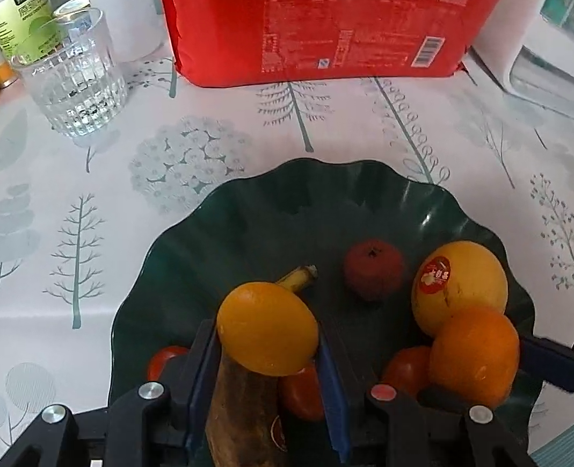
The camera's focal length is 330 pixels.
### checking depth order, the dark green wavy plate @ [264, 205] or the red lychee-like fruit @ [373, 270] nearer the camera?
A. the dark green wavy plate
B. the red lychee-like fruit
B

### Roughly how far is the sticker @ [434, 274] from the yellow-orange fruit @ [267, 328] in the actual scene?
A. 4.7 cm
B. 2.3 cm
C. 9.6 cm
C

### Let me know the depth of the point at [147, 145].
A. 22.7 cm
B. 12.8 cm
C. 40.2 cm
A

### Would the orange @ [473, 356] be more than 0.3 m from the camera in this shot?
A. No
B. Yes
A

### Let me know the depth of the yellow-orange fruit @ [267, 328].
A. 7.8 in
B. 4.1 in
B

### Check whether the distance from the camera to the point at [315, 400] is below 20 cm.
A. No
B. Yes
B

